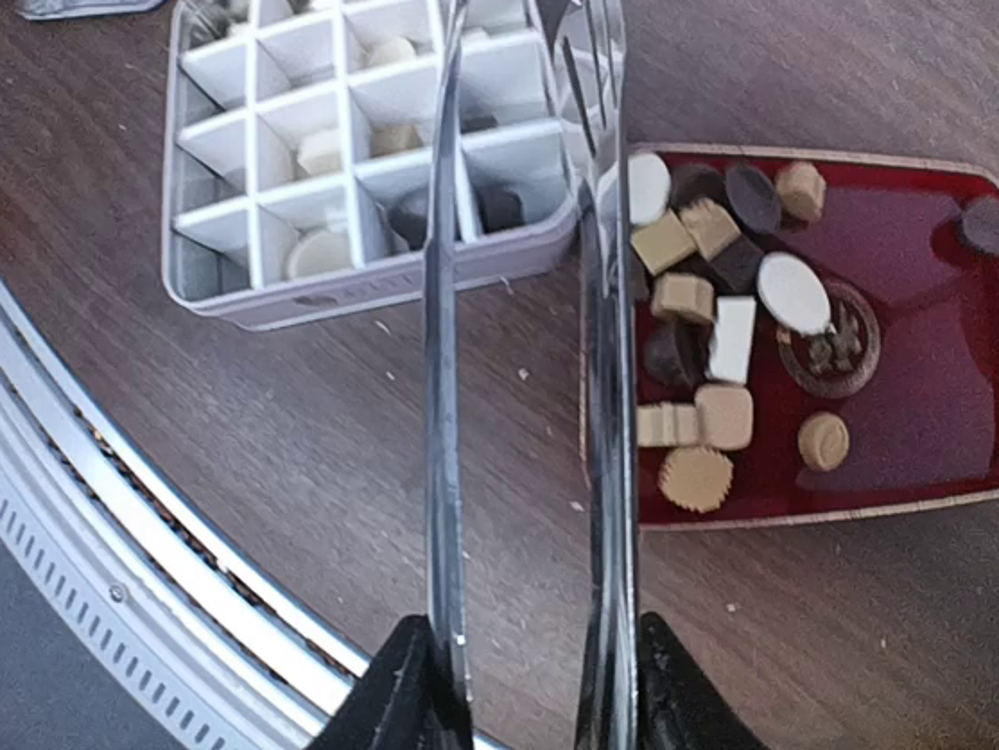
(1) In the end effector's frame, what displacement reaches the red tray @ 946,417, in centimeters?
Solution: right: 21.0 cm / down: 6.1 cm / forward: 14.7 cm
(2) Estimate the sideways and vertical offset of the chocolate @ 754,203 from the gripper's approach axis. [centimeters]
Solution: right: 10.2 cm / up: 2.9 cm
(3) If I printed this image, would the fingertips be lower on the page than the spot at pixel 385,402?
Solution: yes
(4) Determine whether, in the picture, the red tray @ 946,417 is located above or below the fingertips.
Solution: above
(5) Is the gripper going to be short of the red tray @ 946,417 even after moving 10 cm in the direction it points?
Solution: yes
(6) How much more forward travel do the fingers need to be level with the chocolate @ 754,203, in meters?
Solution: about 0.193 m
